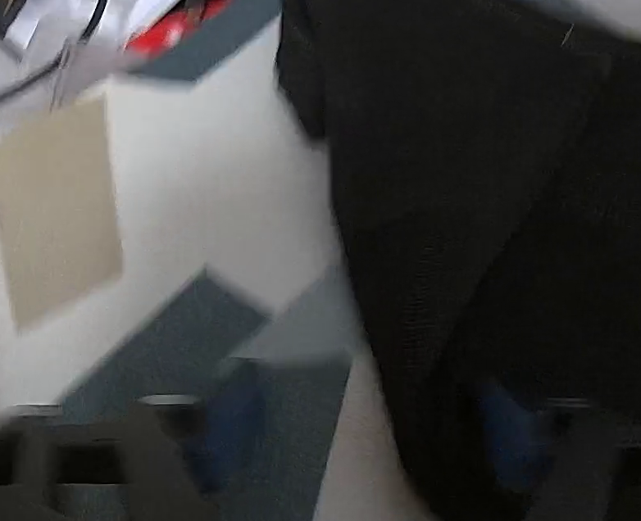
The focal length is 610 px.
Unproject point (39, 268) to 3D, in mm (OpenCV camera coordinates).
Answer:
(-90, 3, 183)

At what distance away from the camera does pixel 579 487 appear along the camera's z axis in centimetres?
7.3

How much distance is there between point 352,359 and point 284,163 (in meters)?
0.08

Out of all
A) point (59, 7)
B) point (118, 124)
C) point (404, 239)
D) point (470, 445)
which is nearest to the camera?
point (470, 445)

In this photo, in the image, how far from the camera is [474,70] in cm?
21.3

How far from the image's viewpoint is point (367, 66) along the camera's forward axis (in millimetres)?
214

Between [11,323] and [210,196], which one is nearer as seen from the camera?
[11,323]

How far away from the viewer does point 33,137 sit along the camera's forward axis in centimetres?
20.9

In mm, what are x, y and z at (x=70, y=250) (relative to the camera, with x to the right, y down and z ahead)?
(-82, -3, 189)

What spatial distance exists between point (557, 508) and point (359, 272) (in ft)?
0.38

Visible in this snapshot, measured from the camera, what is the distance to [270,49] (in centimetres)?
25.4

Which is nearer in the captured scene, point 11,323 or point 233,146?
point 11,323

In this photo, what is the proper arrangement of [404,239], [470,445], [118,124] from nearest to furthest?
[470,445] < [404,239] < [118,124]

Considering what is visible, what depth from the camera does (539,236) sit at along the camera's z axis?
0.621ft

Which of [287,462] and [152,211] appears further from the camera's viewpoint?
[152,211]

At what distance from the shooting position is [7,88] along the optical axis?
0.21 m

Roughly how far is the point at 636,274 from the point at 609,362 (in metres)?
0.03

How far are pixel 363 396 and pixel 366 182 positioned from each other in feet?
0.22

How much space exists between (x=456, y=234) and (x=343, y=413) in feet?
0.20

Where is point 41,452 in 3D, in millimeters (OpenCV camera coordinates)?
(-43, 29, 84)

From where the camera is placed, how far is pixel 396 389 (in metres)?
0.16

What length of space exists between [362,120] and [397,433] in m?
0.10

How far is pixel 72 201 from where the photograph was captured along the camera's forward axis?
19.9 cm
